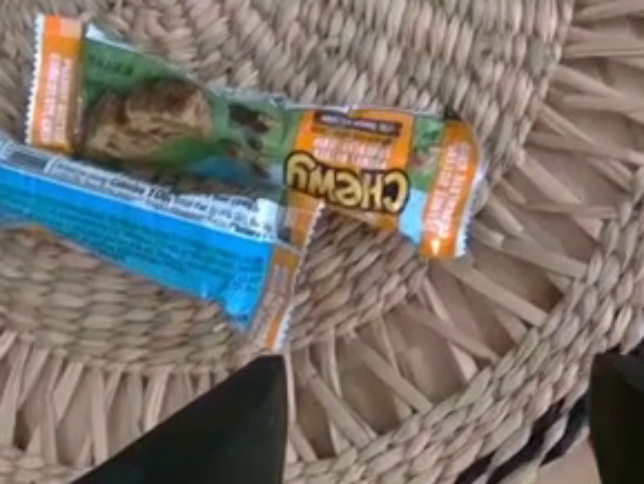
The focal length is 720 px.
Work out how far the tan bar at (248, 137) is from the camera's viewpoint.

approximately 19.6 cm

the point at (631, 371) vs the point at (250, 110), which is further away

the point at (250, 110)

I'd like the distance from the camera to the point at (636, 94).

approximately 19.7 cm

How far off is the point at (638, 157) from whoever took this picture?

approximately 19.4 cm

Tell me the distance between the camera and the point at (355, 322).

approximately 21.3 cm

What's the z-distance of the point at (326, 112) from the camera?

approximately 19.4 cm

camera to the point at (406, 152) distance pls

approximately 18.8 cm

